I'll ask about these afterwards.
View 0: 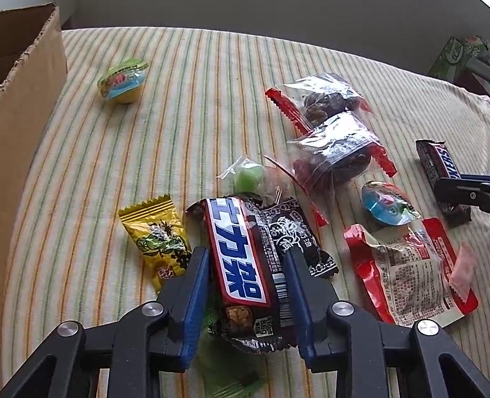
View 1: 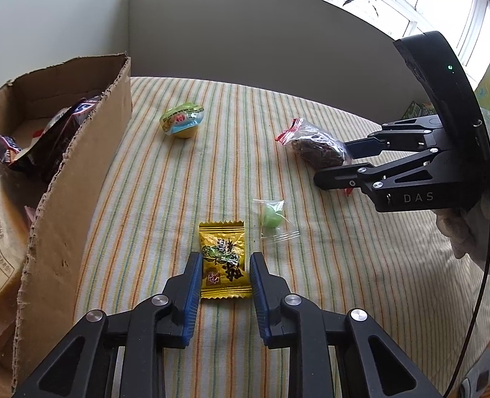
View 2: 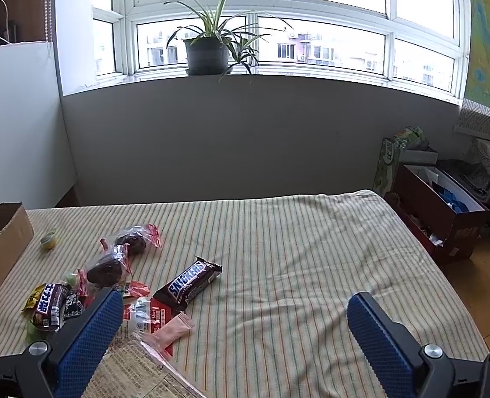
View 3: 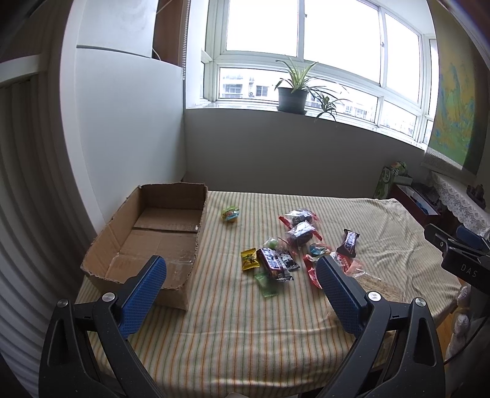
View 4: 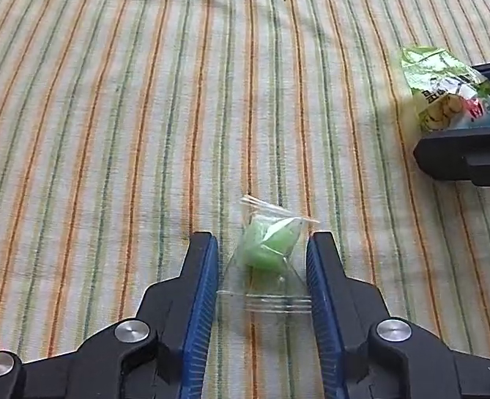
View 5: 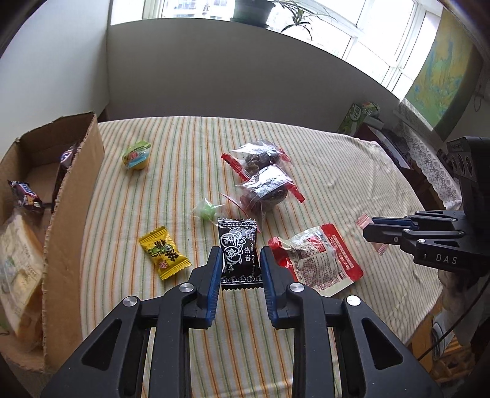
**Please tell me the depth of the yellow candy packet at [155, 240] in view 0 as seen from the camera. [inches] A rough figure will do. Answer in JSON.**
{"estimate_in": 5}

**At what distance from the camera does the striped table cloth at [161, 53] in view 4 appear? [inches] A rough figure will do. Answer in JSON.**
{"estimate_in": 6}

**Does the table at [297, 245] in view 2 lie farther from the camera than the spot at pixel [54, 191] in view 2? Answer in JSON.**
{"estimate": false}

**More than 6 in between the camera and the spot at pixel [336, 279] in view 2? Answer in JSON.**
{"estimate": true}

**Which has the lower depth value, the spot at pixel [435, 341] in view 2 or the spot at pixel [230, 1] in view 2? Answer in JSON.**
{"estimate": "spot at pixel [435, 341] in view 2"}

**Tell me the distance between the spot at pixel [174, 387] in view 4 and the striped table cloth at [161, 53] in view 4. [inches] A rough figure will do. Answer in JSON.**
{"estimate_in": 5}

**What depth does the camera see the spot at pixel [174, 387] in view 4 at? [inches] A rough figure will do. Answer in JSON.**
{"estimate_in": 3}

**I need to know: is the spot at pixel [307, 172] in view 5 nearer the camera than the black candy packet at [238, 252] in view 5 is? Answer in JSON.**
{"estimate": false}

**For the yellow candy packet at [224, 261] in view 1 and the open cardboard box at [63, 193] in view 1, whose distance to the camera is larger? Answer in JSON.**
{"estimate": "yellow candy packet"}

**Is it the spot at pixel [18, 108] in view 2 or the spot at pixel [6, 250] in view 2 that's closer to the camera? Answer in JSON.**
{"estimate": "spot at pixel [6, 250] in view 2"}

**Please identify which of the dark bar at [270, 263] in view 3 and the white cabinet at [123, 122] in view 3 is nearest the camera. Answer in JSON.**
{"estimate": "dark bar"}

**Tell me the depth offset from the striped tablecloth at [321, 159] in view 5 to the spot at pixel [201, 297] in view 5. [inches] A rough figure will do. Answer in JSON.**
{"estimate_in": -9}

